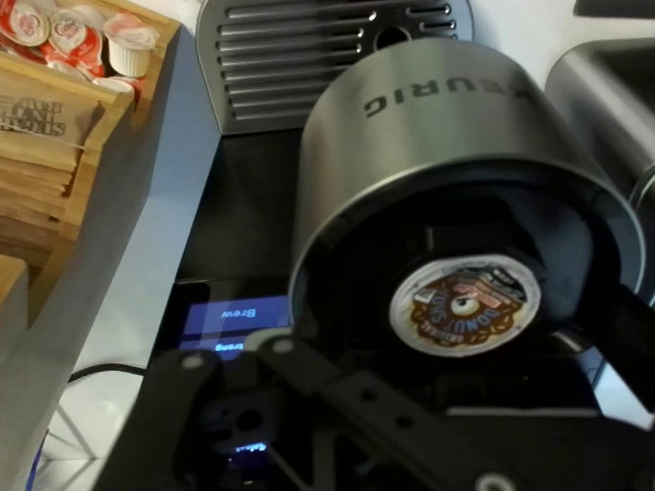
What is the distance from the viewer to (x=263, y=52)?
363 millimetres

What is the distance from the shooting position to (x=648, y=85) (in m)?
0.338

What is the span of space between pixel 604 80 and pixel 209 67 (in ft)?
0.954

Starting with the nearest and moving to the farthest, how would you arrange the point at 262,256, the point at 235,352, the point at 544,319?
1. the point at 544,319
2. the point at 235,352
3. the point at 262,256

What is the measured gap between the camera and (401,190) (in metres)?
0.137

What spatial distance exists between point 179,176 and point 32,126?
8.63 inches

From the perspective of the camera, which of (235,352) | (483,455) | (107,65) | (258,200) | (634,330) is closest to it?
(483,455)

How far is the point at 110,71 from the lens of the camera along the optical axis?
38.2cm

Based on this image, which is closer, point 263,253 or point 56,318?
point 56,318

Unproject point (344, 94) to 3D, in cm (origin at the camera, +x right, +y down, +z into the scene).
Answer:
(0.7, -5.8, 19.2)

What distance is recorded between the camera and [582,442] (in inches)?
3.36

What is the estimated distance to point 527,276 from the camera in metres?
0.157

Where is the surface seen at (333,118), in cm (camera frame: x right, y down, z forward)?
(0.2, -4.7, 18.6)

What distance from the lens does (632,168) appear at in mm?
298

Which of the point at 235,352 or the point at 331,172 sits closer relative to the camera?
the point at 331,172

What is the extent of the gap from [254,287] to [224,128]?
0.570 feet

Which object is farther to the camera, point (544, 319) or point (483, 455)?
point (544, 319)

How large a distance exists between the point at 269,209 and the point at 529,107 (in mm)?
201

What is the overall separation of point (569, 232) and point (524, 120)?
0.038 metres

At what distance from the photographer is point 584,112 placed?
35.9cm

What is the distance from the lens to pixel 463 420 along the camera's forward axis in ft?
0.304

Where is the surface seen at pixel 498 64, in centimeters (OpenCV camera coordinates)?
(6.3, -6.7, 18.1)

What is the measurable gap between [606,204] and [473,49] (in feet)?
0.269
